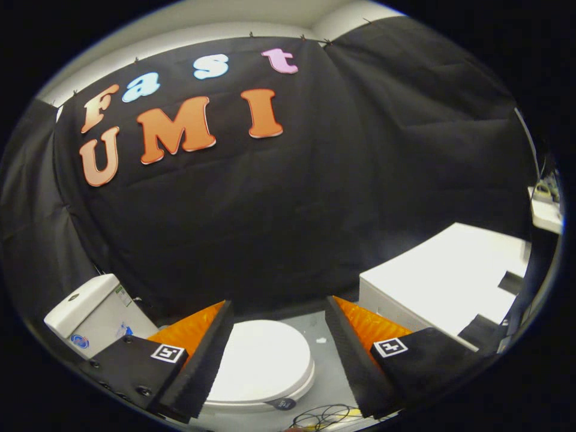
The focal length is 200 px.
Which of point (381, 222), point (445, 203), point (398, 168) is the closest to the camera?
point (445, 203)

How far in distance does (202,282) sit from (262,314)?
0.49 m

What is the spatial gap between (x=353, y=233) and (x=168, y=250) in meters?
1.10

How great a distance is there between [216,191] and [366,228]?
0.93 m

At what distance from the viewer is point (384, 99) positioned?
0.90 meters

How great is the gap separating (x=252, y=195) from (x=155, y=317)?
49.35 inches

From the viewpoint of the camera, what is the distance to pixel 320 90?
103.1 cm

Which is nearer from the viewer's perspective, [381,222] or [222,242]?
[222,242]

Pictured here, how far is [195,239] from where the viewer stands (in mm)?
951

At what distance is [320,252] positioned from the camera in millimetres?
1147

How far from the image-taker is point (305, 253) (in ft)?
3.69

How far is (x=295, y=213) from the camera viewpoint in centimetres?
105.9

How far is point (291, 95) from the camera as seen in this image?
98.8 cm

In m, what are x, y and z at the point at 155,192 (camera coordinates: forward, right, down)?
(0.836, -0.671, -0.147)

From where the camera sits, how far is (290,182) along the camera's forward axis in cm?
101.9

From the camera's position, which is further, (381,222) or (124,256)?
(381,222)

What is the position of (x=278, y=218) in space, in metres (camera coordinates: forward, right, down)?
(1.039, -0.052, 0.012)

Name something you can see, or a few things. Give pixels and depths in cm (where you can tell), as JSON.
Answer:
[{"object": "white toilet tank", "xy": [92, 315]}, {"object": "toilet lid", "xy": [263, 360]}, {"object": "white worktop", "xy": [446, 276]}, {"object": "pale shelf", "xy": [545, 213]}, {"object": "black cloth wall", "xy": [308, 210], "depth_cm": 107.6}, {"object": "grey floor", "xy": [330, 375]}]
